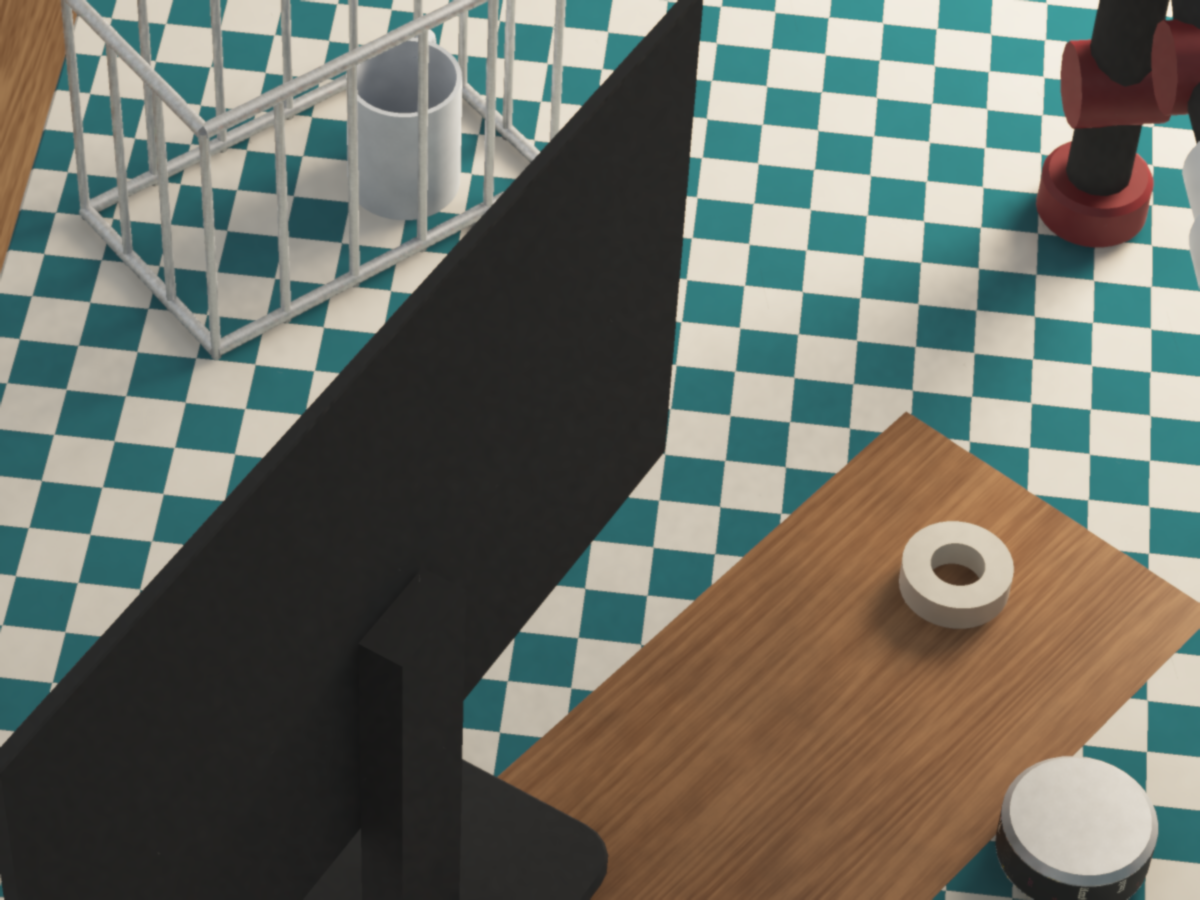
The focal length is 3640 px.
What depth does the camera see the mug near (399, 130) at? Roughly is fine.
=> 2.2 m
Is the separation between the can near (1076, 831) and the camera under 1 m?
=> No
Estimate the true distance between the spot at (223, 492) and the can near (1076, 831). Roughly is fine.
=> 0.5 m
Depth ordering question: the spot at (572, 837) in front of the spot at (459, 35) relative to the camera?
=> Yes
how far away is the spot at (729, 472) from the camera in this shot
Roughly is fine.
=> 2.2 m
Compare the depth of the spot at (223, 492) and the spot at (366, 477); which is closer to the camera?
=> The spot at (366, 477)
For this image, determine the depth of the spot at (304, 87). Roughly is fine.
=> 2.1 m
